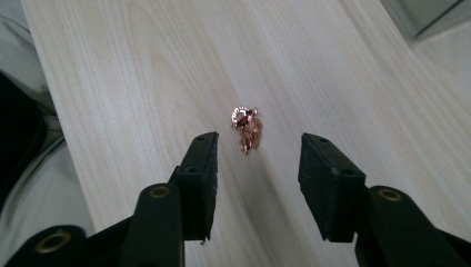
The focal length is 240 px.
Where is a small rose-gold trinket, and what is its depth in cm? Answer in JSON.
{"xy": [247, 128], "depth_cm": 14.4}
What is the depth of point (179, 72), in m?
0.151
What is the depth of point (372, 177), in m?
0.139
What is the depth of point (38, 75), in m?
0.240
